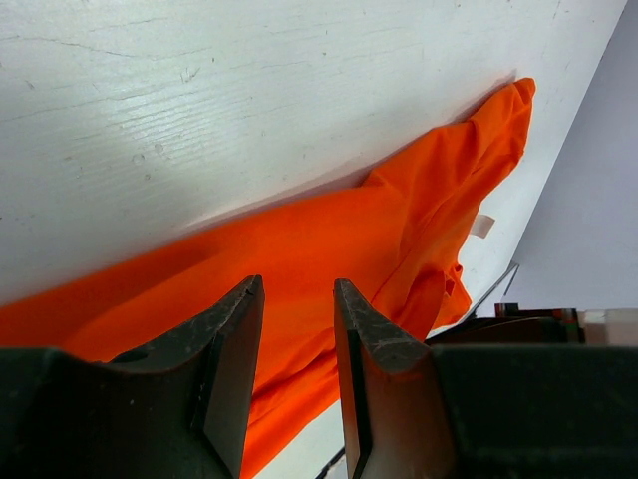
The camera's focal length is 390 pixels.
**Question:** Which is nearest the camera out of the spot at x=523, y=115 and the spot at x=325, y=447?
1) the spot at x=325, y=447 2) the spot at x=523, y=115
**Answer:** 2

**Question:** Which is nearest the camera out of the spot at x=593, y=153 and the spot at x=349, y=121?
1) the spot at x=349, y=121 2) the spot at x=593, y=153
**Answer:** 1

**Question:** Which is nearest the camera out of the spot at x=173, y=309 and the spot at x=74, y=322?
1) the spot at x=74, y=322 2) the spot at x=173, y=309
**Answer:** 1

